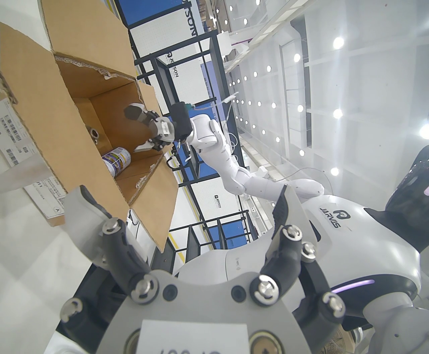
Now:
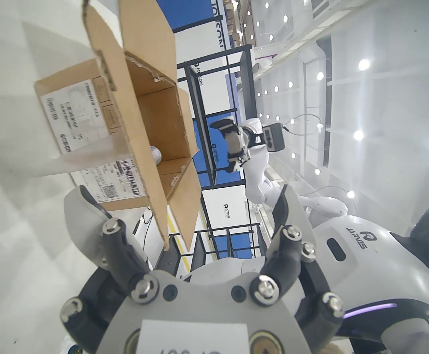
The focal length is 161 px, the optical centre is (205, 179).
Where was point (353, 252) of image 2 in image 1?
[327, 232]
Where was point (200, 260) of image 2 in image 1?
[194, 253]
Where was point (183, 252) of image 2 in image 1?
[177, 248]
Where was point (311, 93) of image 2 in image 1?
[289, 76]
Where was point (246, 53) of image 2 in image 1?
[212, 39]
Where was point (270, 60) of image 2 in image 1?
[246, 45]
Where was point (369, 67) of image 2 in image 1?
[343, 45]
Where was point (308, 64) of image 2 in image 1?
[284, 46]
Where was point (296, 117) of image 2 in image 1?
[277, 101]
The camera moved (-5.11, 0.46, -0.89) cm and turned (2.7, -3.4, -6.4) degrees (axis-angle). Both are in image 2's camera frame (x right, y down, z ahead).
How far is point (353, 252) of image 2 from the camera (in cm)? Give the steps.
In image 1: (327, 232)
Lens distortion: too large to triangulate
Depth: about 33.5 cm
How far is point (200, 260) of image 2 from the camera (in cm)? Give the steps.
In image 1: (194, 253)
Lens distortion: small
Without the rotation = (194, 253) rotated by (-2.7, 3.4, 6.4) degrees = (195, 261)
Parallax in x = 195 - 200 = -5 px, too small to triangulate
Depth: about 161.6 cm
